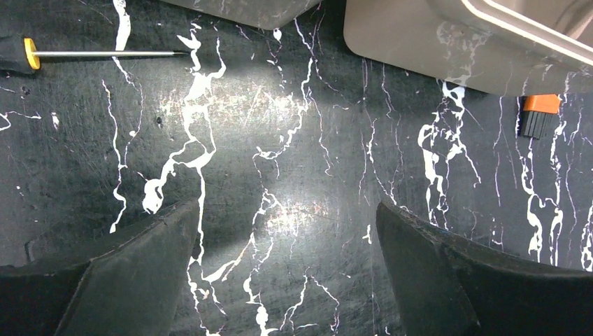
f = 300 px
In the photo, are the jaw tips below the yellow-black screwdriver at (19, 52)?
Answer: yes
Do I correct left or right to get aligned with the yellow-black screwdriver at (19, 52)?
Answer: left
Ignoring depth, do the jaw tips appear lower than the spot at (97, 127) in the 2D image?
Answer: yes
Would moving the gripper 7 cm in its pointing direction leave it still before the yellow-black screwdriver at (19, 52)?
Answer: no
